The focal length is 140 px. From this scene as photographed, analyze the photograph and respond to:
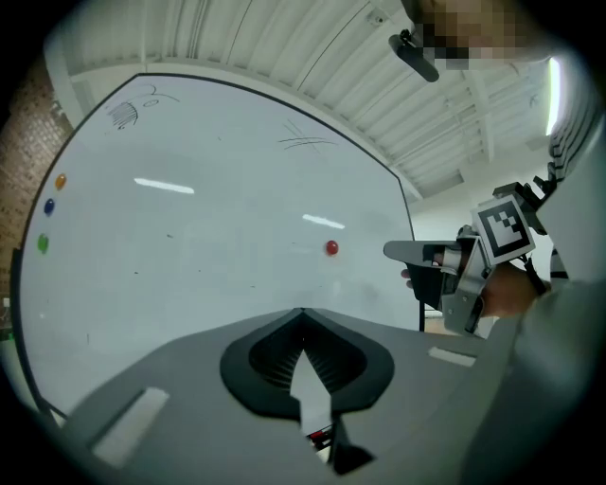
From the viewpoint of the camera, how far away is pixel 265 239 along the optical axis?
23.3 cm

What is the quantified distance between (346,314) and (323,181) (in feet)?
1.029

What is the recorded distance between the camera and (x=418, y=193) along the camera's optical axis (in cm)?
282.0

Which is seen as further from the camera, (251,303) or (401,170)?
(401,170)

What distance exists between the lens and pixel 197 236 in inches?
7.10

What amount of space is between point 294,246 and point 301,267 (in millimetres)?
40

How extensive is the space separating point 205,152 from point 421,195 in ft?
14.258

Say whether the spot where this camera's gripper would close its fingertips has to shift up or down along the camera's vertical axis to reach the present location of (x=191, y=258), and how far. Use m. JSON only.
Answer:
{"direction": "up", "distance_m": 0.029}

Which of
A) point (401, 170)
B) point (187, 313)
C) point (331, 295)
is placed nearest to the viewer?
point (187, 313)

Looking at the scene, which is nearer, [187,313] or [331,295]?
[187,313]

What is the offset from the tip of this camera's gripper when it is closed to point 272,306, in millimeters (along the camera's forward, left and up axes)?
(103, 58, -51)

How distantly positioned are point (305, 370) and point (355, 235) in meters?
0.314

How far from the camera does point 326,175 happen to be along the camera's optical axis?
0.350m

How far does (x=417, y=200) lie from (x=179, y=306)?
4.528 meters

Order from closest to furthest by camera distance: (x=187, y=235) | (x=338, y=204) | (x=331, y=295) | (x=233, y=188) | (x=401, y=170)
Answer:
(x=187, y=235), (x=233, y=188), (x=331, y=295), (x=338, y=204), (x=401, y=170)

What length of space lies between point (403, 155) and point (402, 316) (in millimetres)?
2688

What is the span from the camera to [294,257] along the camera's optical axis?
0.830 feet

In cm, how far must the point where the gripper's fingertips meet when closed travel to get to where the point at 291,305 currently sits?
13.4

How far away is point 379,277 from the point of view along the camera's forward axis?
0.367m

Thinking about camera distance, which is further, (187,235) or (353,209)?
(353,209)

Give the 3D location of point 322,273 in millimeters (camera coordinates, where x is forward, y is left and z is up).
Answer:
(274, -37, -63)

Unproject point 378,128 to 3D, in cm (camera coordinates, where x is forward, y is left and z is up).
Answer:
(155.5, -104.1, 157.9)

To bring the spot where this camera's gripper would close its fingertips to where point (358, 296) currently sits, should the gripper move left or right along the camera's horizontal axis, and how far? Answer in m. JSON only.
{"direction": "right", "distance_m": 0.119}

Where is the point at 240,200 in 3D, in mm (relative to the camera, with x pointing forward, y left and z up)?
(225, 106, 69)

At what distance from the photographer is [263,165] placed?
0.860 feet

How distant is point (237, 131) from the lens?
24.8 centimetres

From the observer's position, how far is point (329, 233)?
1.006 ft
